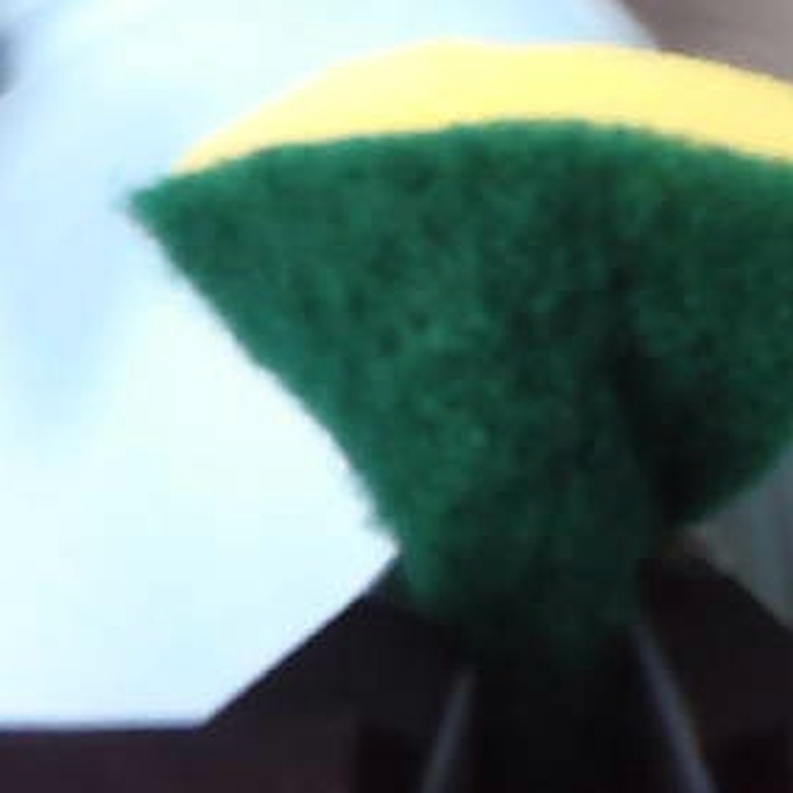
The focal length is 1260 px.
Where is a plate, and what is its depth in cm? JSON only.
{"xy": [29, 417], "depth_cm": 21.9}
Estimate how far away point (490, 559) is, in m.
0.09
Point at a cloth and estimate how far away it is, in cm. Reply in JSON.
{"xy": [543, 333], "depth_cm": 8.9}
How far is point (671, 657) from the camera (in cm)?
8.9
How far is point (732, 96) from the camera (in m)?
0.10
